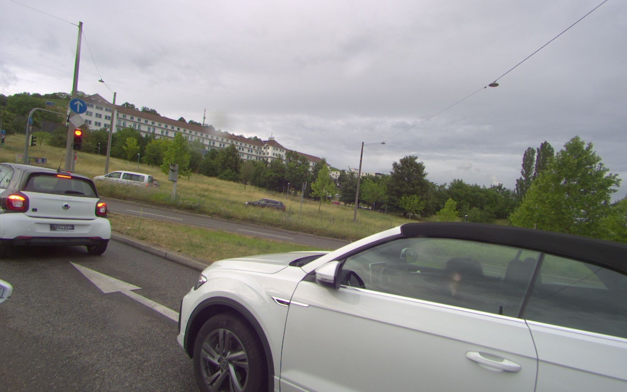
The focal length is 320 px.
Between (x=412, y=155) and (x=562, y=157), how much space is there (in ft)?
169

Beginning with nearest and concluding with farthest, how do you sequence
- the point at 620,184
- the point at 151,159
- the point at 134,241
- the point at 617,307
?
1. the point at 617,307
2. the point at 134,241
3. the point at 620,184
4. the point at 151,159

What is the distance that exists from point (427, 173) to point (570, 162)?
5186cm

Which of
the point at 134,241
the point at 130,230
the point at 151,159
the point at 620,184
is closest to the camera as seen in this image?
the point at 134,241

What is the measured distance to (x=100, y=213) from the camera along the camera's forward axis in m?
6.15

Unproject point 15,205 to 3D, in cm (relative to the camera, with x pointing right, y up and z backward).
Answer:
(-479, -2, -516)

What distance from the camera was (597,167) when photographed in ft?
88.5

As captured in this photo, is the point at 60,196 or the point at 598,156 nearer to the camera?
the point at 60,196

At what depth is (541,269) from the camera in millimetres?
1579

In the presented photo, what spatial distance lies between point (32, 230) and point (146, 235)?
382 centimetres

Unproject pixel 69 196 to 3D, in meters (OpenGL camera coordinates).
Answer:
(-4.28, 0.14, -5.62)

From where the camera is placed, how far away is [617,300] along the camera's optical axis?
2.30 meters

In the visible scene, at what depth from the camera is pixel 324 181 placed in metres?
46.3

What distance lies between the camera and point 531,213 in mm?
28557

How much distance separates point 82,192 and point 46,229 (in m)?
1.83

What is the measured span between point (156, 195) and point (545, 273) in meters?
23.7

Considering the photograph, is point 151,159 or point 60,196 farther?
point 151,159

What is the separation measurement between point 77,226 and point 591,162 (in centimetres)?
3320

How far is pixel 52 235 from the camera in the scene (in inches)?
213

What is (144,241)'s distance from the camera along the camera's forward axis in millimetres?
7932

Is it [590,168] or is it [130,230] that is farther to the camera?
[590,168]

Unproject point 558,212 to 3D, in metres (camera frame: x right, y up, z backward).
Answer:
(21.79, -0.68, -28.80)

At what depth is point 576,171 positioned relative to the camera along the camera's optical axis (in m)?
25.8
